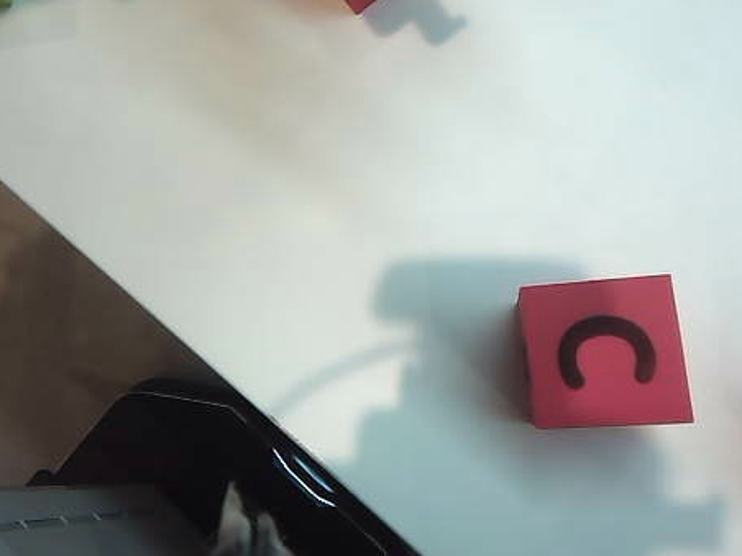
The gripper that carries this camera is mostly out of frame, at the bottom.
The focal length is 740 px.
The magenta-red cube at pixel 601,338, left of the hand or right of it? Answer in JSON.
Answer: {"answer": "right"}
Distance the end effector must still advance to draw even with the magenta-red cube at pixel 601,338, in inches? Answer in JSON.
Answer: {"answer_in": 5.8}
